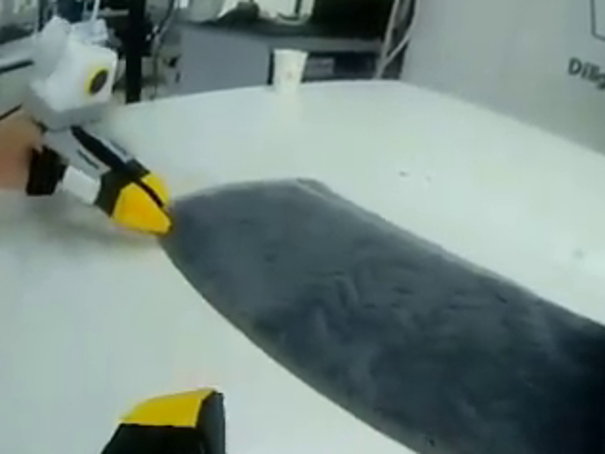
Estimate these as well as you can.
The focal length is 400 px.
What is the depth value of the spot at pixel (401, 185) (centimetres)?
I'd estimate 45.6 cm.

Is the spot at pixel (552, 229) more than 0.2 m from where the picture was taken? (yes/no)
Yes

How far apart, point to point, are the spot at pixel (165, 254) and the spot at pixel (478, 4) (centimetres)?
Best guess: 273.3 cm.

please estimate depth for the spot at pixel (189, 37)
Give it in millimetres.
Roughly 2712 mm from the viewpoint.

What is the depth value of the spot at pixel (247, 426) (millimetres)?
I'd say 191 mm.

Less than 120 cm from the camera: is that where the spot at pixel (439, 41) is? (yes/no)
No

